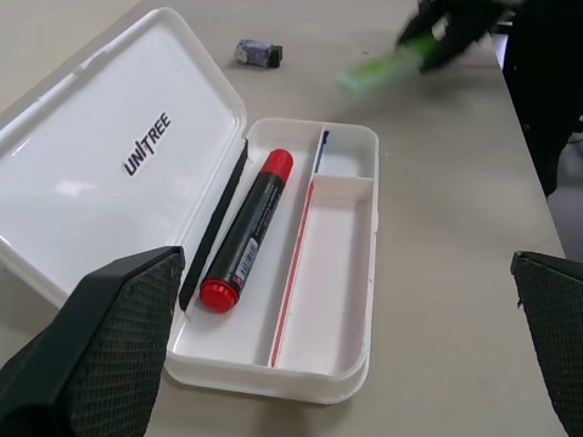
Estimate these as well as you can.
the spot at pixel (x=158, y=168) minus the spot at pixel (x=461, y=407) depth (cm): 4.7
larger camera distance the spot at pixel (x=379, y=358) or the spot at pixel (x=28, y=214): spot at pixel (x=379, y=358)
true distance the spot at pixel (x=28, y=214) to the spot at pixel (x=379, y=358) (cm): 14.5
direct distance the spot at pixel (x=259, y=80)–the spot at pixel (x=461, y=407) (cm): 30.1
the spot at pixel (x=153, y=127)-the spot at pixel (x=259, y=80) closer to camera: spot at pixel (x=153, y=127)
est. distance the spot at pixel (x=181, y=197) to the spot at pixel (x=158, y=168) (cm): 1.8
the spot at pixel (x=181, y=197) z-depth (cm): 23.9
